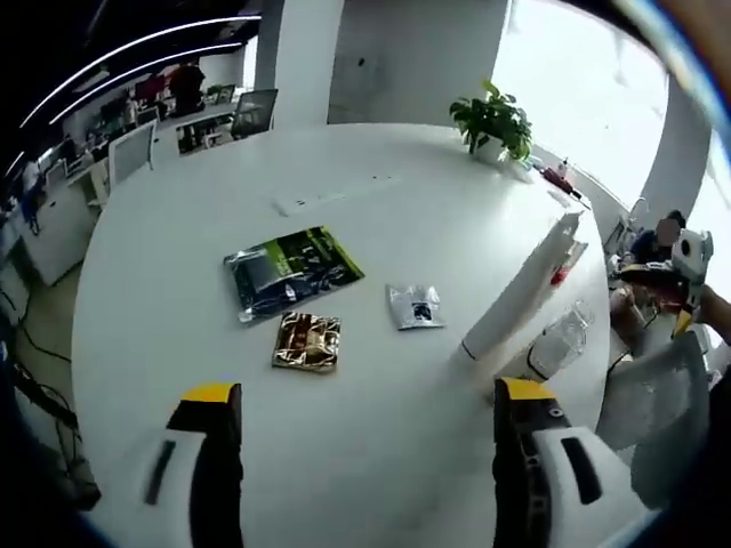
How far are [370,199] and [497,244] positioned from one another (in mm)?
253

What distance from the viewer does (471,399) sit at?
0.201m

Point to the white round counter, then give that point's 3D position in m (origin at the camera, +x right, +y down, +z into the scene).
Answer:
[342,457], at (-0.023, 0.149, 0.155)

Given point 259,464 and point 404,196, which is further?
point 404,196

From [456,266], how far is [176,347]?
376 millimetres

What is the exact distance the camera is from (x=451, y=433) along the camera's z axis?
0.176 meters

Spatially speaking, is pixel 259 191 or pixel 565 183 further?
pixel 565 183

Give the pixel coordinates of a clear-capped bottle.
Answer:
(559, 340)

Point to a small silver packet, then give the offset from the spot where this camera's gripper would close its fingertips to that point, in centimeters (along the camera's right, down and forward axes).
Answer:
(414, 306), offset (5.3, -1.4, 14.7)

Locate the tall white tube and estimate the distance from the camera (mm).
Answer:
(521, 288), 138 mm

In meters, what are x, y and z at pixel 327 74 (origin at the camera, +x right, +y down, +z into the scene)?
(-0.493, -2.292, 2.034)

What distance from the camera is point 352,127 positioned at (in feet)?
2.975

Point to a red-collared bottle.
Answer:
(563, 265)

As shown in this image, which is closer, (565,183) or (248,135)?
(565,183)

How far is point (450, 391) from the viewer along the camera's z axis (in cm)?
20.7

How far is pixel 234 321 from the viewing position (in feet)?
0.745

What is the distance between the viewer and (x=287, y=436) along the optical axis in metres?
0.159

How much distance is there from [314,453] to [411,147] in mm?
878

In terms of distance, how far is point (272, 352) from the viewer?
8.36 inches

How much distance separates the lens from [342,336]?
23.7cm

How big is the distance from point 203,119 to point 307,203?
198.7 cm

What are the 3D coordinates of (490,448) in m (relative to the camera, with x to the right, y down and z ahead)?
(0.115, 0.165, 0.164)

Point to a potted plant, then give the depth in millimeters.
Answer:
[493,118], 685 millimeters
